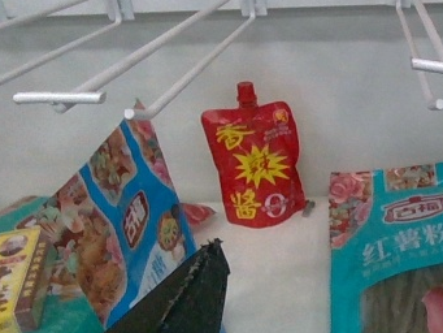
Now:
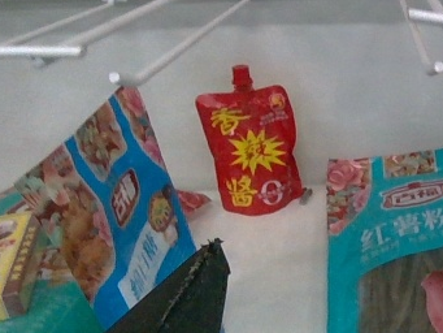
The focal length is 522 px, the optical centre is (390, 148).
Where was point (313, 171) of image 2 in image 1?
[316, 183]
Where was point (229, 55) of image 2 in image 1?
[234, 69]
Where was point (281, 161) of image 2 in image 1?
[284, 175]
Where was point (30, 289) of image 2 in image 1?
[41, 305]
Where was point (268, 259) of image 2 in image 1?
[271, 272]
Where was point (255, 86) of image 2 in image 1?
[259, 102]
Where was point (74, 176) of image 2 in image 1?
[88, 202]
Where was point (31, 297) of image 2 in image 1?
[42, 312]
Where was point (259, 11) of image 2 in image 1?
[263, 27]
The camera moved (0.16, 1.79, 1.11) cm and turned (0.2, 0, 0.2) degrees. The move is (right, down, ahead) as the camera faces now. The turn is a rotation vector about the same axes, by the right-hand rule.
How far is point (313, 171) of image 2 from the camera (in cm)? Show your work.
Match in image 1: (316, 183)
Lens distortion: small
Without the rotation = (316, 183) rotated by (-0.2, 0, -0.2) degrees = (316, 185)
Parallax in y = 185 - 171 = 14 px
Pixels from centre = 185 - 148 = 37 px
Depth = (focal length * move down - pixels from centre * move ahead) / parallax = (522 * 1.79 - 37 * 1.11) / 14 = (934.38 - 41.07) / 14 = 893.31 / 14 = 63.8 cm
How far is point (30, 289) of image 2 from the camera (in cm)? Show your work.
Match in image 1: (41, 305)
Lens distortion: too large to triangulate
Estimated depth ≈ 41.5 cm
